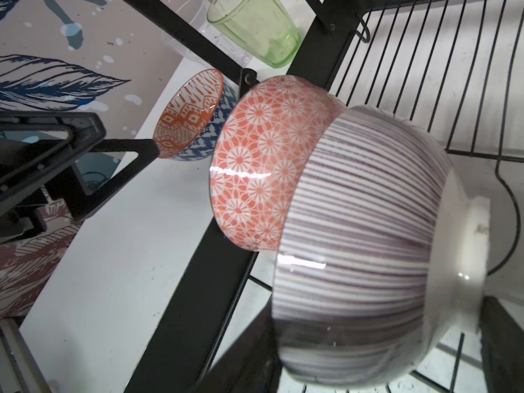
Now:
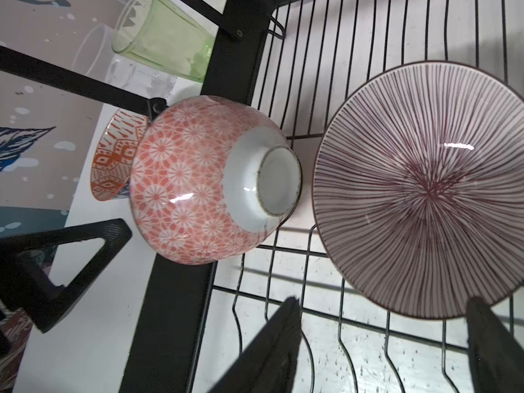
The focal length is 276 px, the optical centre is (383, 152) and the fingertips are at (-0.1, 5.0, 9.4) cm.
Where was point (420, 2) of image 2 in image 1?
out of view
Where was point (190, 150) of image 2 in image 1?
[286, 122]
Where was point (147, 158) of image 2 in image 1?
[242, 118]
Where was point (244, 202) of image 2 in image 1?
[314, 194]
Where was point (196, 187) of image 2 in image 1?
[282, 162]
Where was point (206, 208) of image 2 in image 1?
[283, 188]
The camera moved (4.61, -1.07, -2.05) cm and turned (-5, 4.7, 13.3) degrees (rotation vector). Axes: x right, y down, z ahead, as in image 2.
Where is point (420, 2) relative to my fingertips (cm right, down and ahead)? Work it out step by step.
In image 1: out of view, so can't triangulate
Depth ≈ 24.1 cm
Right of the camera ≈ 3.2 cm
Down from the camera ≈ -12.3 cm
Offset = (right, down, depth) - fingertips = (3.2, -12.3, 24.1) - (-0.1, 5.0, 9.4) = (3.3, -17.3, 14.7) cm
Would closing now pinch that exact spot? no
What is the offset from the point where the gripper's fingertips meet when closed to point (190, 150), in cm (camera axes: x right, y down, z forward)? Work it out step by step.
In image 1: (286, 122)
Lens distortion: small
With the camera's turn undone = (286, 122) rotated by (5, -4.7, -13.3) degrees = (251, 123)
Parallax in x = 251 - 190 = 61 px
Pixels from centre = 251 - 383 = -132 px
Depth = (focal length · move right - pixels from centre · move ahead) / parallax = (276 · 4.61 - (-132) · (-2.05)) / 61 = (1272.36 - 270.6) / 61 = 1001.76 / 61 = 16.4 cm
Right of the camera = (x - centre x) · depth / focal length = (190 - 383) · 16.4 / 276 = -11.5 cm
Down from the camera = (y - centre y) · depth / focal length = (150 - 152) · 16.4 / 276 = -0.1 cm
Offset = (right, down, depth) - fingertips = (-11.5, -0.1, 16.4) - (-0.1, 5.0, 9.4) = (-11.4, -5.1, 7.0) cm
Would closing now pinch that exact spot? no
